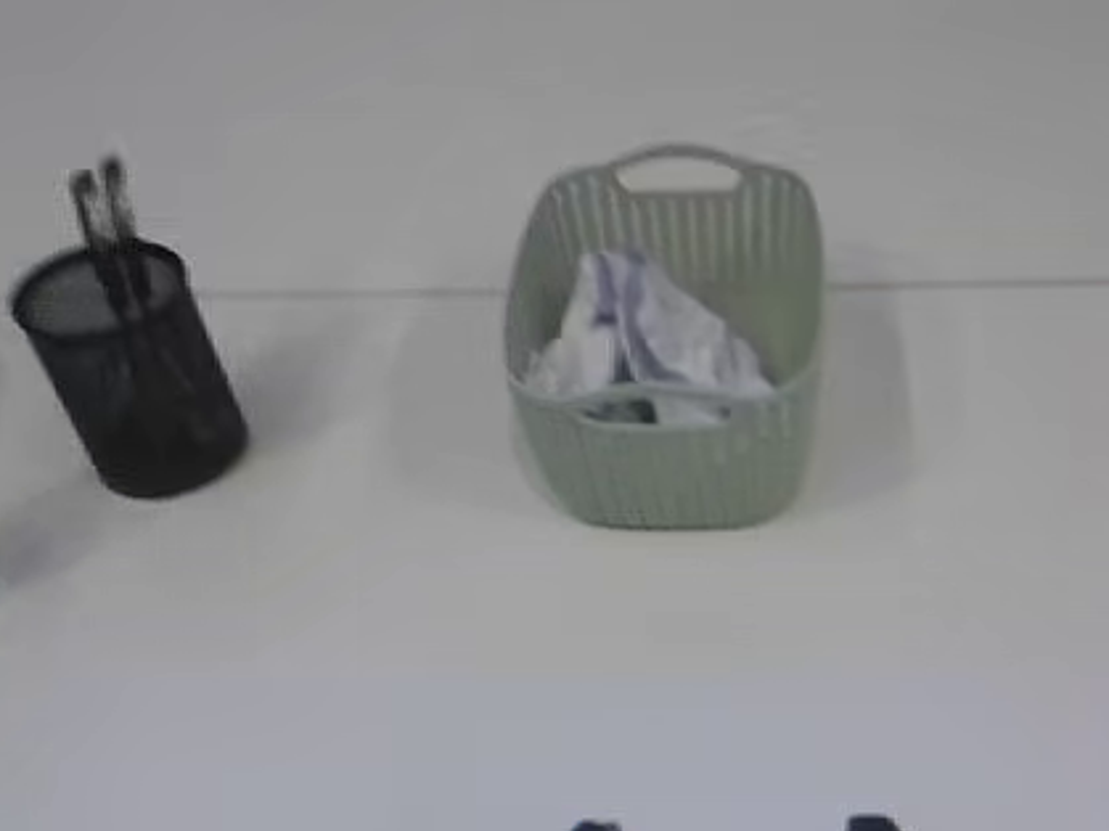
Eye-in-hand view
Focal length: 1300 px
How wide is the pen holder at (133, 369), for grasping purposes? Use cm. Approximately 7.4 cm.
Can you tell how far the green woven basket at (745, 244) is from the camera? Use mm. Approximately 739 mm.
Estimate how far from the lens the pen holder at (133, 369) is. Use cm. Approximately 63.0 cm.
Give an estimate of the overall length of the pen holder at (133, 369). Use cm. Approximately 12.9 cm.
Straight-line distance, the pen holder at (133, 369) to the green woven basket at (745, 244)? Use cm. Approximately 32.7 cm.
